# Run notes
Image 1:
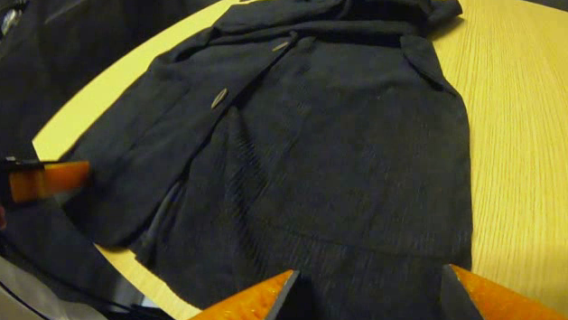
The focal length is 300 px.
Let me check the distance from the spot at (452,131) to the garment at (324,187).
11.2 cm

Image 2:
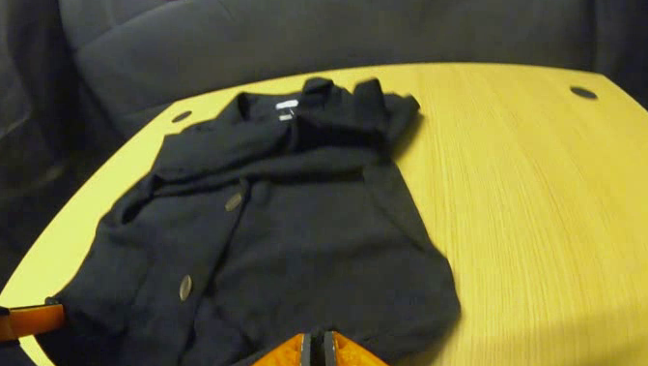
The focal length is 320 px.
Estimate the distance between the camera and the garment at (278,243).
26.1 cm

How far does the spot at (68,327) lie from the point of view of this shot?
19.3 cm

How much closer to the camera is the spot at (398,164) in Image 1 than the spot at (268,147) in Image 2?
15.0 cm

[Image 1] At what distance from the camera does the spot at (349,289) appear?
14.6 cm

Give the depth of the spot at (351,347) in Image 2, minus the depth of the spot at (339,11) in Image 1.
-21.4 cm

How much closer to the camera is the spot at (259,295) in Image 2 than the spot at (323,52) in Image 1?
9.5 cm

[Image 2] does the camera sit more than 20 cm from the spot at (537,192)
yep

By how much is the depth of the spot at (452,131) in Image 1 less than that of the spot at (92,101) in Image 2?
71.6 cm

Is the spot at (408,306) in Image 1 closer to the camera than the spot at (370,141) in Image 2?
yep

